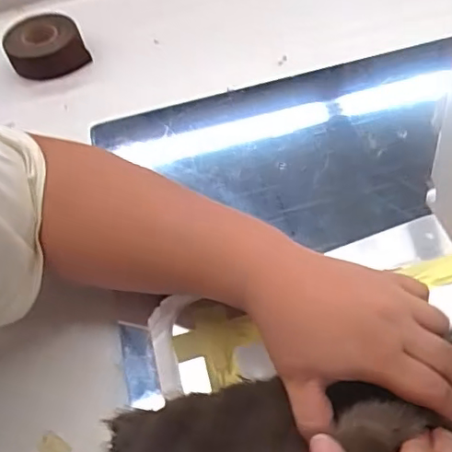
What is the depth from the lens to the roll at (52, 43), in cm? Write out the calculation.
Edge pixels: (10, 64), (79, 31)
Real size across the line of sight ≈ 9.0 cm
Size in pixels = √((79 − 10)² + (64 − 31)²) = 76 px
Focal length ≈ 570 px
Depth = focal length × real size ÷ size in pixels = 570 × 9.0 ÷ 76 = 67.5 cm
